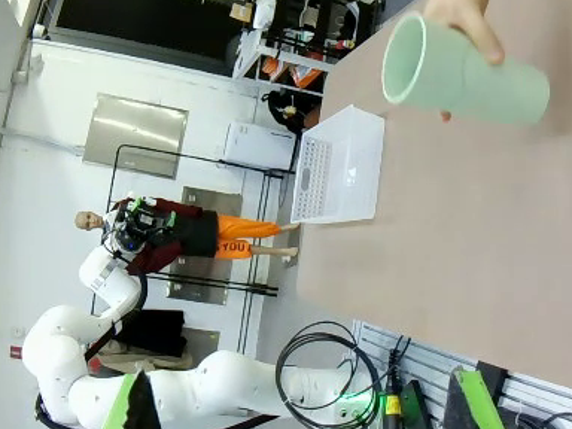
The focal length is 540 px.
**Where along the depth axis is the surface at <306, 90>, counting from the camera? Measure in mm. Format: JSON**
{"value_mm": 3801}

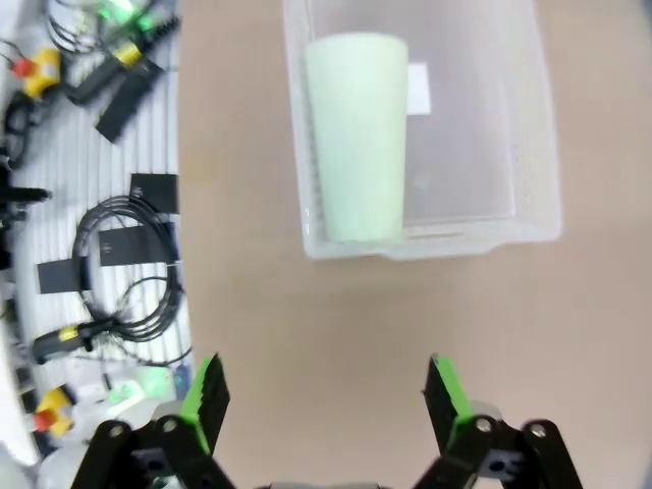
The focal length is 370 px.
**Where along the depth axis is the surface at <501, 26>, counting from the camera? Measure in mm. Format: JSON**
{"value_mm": 316}

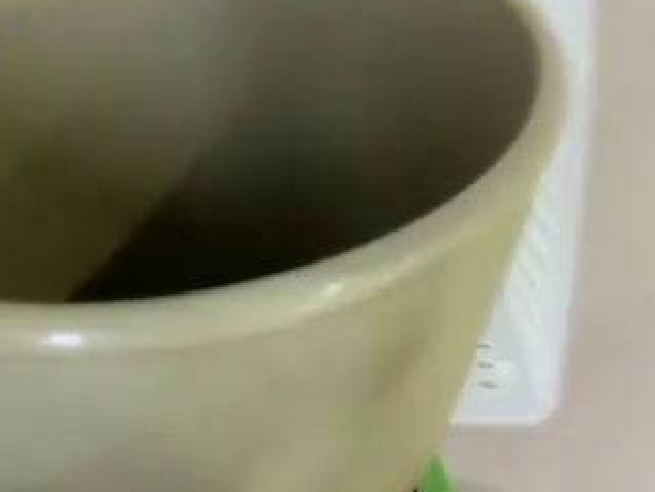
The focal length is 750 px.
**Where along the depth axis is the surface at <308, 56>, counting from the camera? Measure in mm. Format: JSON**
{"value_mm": 117}

